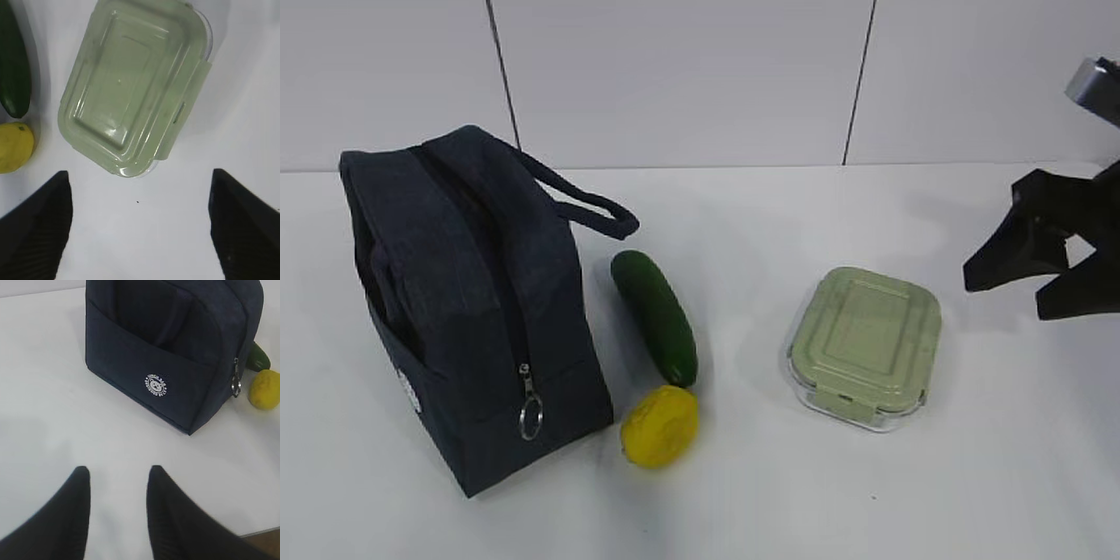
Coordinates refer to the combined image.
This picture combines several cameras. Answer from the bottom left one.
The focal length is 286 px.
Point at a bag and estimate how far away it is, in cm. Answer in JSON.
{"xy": [177, 344], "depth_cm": 32.3}
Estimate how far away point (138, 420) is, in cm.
42.2
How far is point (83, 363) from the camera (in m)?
0.49
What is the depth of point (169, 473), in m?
0.37
